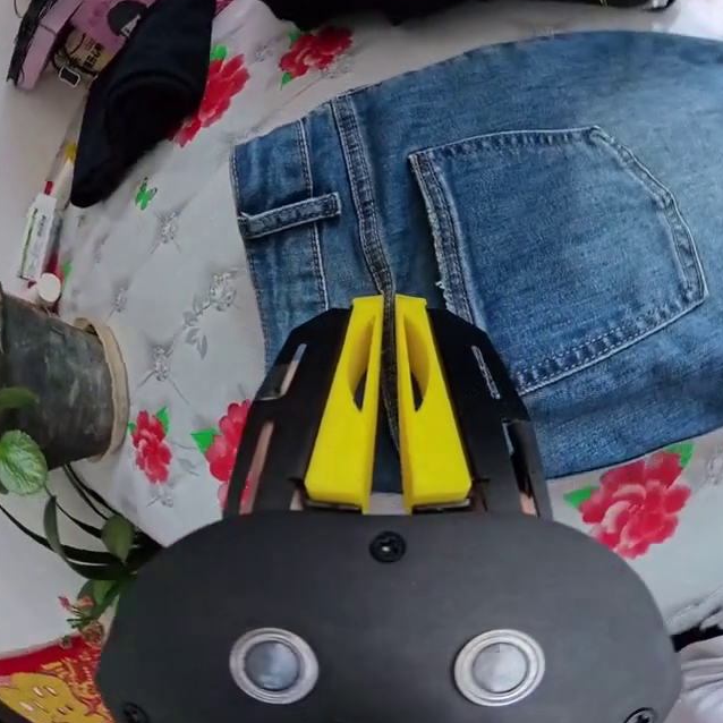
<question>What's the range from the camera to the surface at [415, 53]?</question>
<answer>19.3 centimeters.</answer>
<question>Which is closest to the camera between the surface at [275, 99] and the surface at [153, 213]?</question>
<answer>The surface at [275, 99].</answer>
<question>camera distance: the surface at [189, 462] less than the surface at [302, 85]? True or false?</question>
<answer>False.</answer>
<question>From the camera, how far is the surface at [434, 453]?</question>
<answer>7.3 centimeters.</answer>
